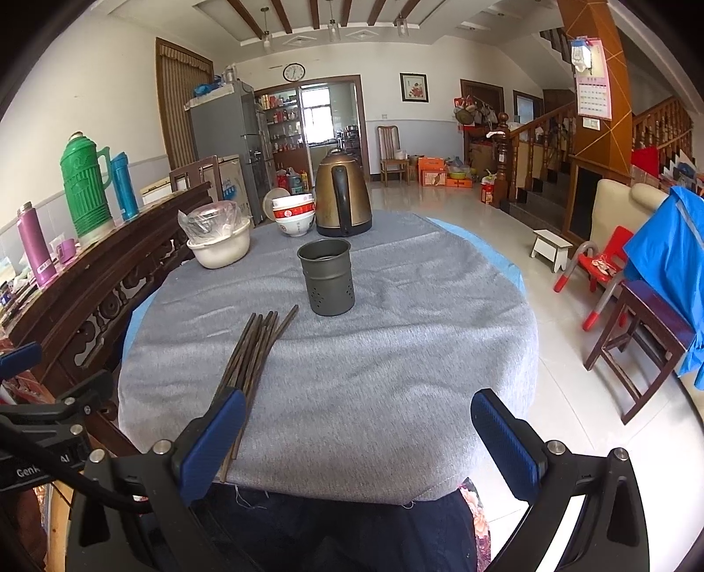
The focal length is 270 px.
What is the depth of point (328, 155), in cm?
62.2
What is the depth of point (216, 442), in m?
0.076
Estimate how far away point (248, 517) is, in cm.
19.6
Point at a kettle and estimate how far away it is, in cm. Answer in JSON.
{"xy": [343, 209], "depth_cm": 60.8}
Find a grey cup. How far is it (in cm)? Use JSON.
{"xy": [326, 263], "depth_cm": 37.2}
